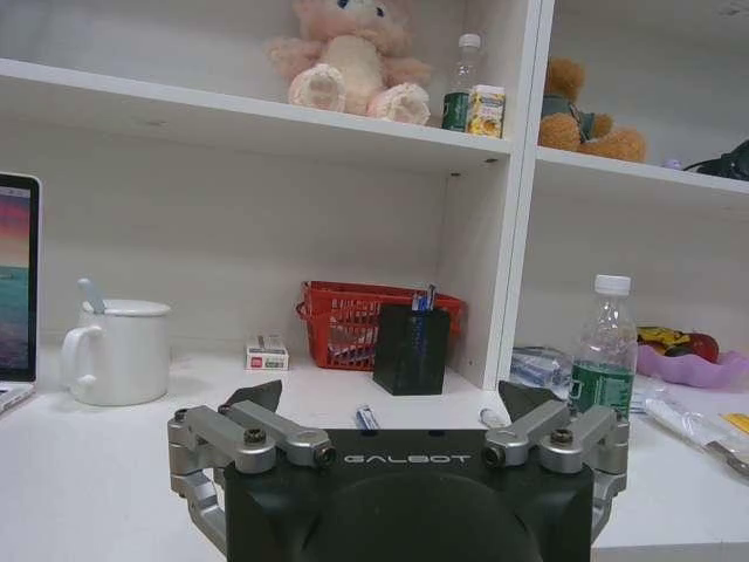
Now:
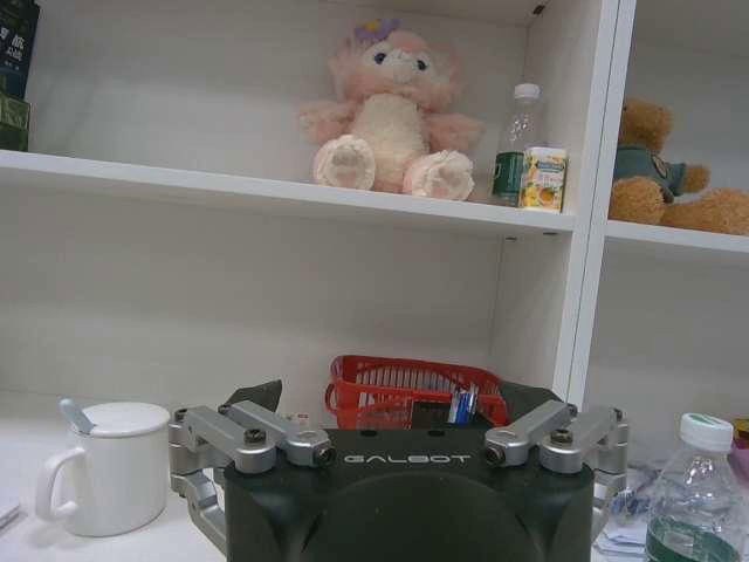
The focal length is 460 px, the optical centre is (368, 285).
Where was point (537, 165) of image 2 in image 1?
[481, 100]
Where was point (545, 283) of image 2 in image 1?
[487, 204]
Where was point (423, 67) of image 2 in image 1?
[381, 14]
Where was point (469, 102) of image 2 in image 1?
[418, 53]
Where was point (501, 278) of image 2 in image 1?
[446, 211]
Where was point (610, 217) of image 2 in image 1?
[539, 144]
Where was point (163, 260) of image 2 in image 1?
[129, 192]
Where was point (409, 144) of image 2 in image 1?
[371, 81]
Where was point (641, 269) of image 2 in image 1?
[560, 206]
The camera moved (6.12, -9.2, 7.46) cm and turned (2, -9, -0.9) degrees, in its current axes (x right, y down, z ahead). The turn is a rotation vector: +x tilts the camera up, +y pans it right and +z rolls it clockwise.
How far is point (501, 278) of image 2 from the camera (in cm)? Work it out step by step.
In image 1: (446, 211)
Lens distortion: small
Corrected for the turn = (446, 211) rotated by (-2, 9, 0.9) degrees = (524, 227)
Parallax in y = 227 - 278 = -51 px
Pixels from centre = 227 - 285 = -58 px
Depth = (focal length * move down - pixels from centre * move ahead) / parallax = (460 * (-9.2) - (-58) * 7.46) / (-51) = (-4232 - (-432.68)) / (-51) = -3799.32 / (-51) = 74.5 cm
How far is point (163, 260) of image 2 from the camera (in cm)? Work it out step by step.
In image 1: (129, 192)
Lens distortion: small
Corrected for the turn = (129, 192) rotated by (-2, 9, 0.9) degrees = (217, 211)
Parallax in x = 217 - 163 = 54 px
Pixels from centre = 217 - 368 = -151 px
Depth = (focal length * move right - pixels from centre * move ahead) / parallax = (460 * 6.12 - (-151) * 7.46) / 54 = (2815.2 - (-1126.46)) / 54 = 3941.66 / 54 = 73.0 cm
